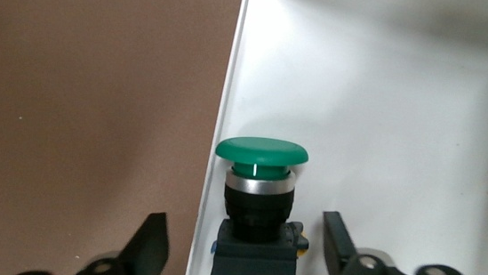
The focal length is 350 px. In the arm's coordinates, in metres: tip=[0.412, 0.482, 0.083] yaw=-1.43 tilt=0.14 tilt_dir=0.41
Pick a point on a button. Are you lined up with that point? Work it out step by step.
Button: at (258, 227)
Spot straight below the gripper: (244, 224)
Gap right in the picture ≈ 0.008 m
Gap up in the picture ≈ 0.005 m
Picture right, in the arm's axes = (cos(yaw), sin(yaw)) = (cos(-1.43), sin(-1.43)) = (0.140, -0.990)
Picture up, in the arm's axes = (-sin(yaw), cos(yaw)) = (0.990, 0.140)
Move = gap right · picture right + gap up · picture up = 0.008 · (0.140, -0.990) + 0.005 · (0.990, 0.140) = (0.006, -0.007) m
Target = tip + move = (0.412, 0.482) + (0.006, -0.007) = (0.418, 0.475) m
Distance to move = √(0.006² + (-0.007)²) = 0.009 m
Lined up (within 0.02 m)? 0.009 < 0.02, so yes
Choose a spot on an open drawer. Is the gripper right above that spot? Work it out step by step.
Open drawer: at (408, 90)
Spot straight below the gripper: (244, 224)
Gap right in the picture ≈ 0.090 m
Gap up in the picture ≈ 0.064 m
Picture right, in the arm's axes = (cos(yaw), sin(yaw)) = (cos(-1.43), sin(-1.43)) = (0.140, -0.990)
Picture up, in the arm's axes = (-sin(yaw), cos(yaw)) = (0.990, 0.140)
Move = gap right · picture right + gap up · picture up = 0.090 · (0.140, -0.990) + 0.064 · (0.990, 0.140) = (0.076, -0.080) m
Target = tip + move = (0.412, 0.482) + (0.076, -0.080) = (0.488, 0.402) m
Distance to move = √(0.076² + (-0.080)²) = 0.110 m
Lined up (within 0.02 m)? 0.110 ≥ 0.02, so no
